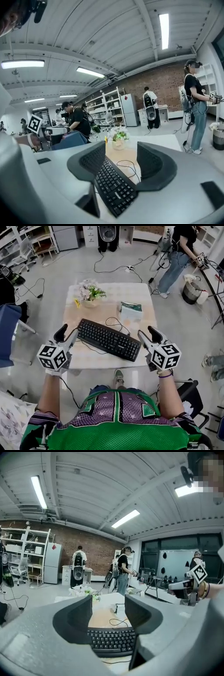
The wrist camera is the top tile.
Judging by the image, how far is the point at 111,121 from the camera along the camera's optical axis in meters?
3.399

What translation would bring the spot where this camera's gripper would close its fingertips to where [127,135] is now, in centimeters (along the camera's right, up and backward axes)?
(11.7, -14.8, -40.6)

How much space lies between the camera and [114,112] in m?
3.981

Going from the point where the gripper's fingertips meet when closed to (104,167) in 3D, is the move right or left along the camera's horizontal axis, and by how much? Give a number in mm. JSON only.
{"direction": "left", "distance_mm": 61}

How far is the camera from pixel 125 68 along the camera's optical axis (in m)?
2.928

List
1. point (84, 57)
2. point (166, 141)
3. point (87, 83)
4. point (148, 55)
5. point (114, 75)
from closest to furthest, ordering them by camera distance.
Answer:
point (166, 141)
point (84, 57)
point (148, 55)
point (114, 75)
point (87, 83)

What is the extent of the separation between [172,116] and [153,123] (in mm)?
1081

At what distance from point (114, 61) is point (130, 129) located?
297.9cm

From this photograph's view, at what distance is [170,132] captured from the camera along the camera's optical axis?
1.502 m

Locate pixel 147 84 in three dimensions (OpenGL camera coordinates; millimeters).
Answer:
(1661, 1302, -2682)

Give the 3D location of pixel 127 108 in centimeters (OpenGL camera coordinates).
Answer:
(70.5, 15.0, -293.7)

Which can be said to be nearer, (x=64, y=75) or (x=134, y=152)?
(x=134, y=152)

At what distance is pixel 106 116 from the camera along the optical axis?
3.239 m

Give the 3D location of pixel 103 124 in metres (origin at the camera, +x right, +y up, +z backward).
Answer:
(-0.444, -0.662, -3.370)

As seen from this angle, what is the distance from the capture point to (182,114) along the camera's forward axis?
1.909 meters

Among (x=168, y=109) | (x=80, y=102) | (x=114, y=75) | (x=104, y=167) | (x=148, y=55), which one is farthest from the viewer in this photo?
(x=80, y=102)

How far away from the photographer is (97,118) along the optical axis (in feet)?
13.913

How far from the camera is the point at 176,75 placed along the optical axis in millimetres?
1772

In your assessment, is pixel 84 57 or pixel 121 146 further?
pixel 84 57

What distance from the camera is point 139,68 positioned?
2389 millimetres

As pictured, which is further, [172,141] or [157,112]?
[157,112]

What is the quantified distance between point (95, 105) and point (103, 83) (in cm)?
149.0

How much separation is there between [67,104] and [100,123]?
115.69 inches

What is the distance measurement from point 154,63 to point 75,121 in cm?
337.3

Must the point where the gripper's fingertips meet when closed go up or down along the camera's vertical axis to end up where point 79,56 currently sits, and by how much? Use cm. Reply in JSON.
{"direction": "up", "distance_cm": 170.7}

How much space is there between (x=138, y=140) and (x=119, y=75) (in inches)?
138.30

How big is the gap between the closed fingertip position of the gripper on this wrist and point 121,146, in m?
0.470
